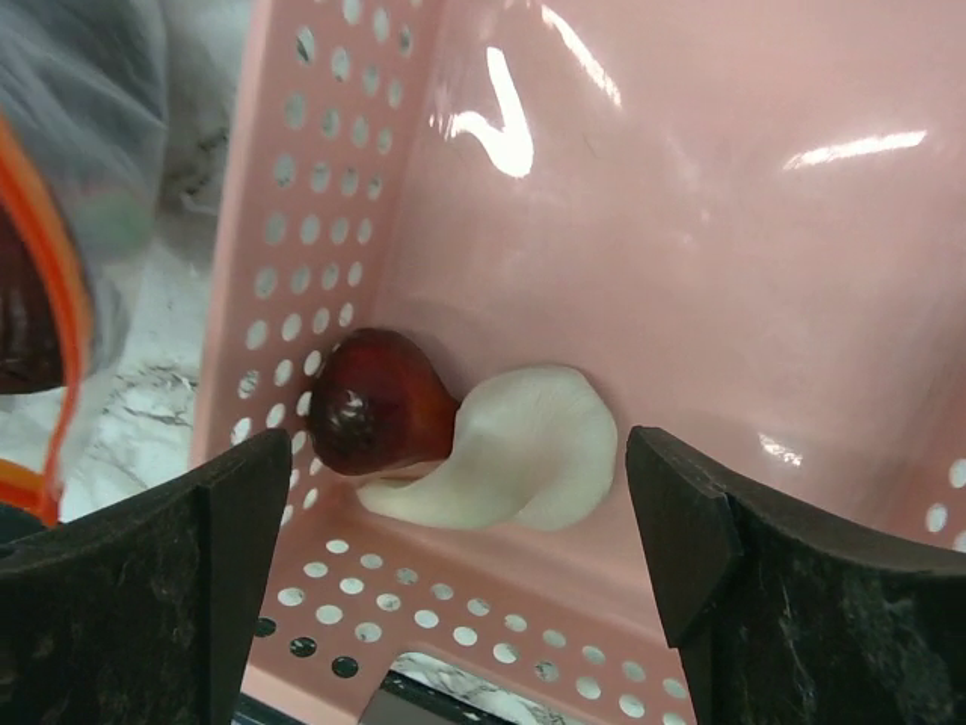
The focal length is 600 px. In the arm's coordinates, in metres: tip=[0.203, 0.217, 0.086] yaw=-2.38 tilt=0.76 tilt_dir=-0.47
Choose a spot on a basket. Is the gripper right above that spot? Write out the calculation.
Basket: at (689, 203)
Going straight down, the gripper lands at: (511, 391)
Gap right in the picture ≈ 0.055 m
Gap up in the picture ≈ 0.062 m
Picture right, in the arm's axes = (cos(yaw), sin(yaw)) = (cos(-2.38), sin(-2.38)) = (-0.724, -0.690)
Picture up, in the arm's axes = (-sin(yaw), cos(yaw)) = (0.690, -0.724)
Move = gap right × picture right + gap up × picture up = 0.055 × (-0.724, -0.690) + 0.062 × (0.690, -0.724) = (0.003, -0.083) m
Goal = tip + move = (0.203, 0.217) + (0.003, -0.083) = (0.206, 0.134) m
Length of the move = √(0.003² + (-0.083)²) = 0.083 m
Lined up (within 0.02 m)? 0.083 ≥ 0.02, so no
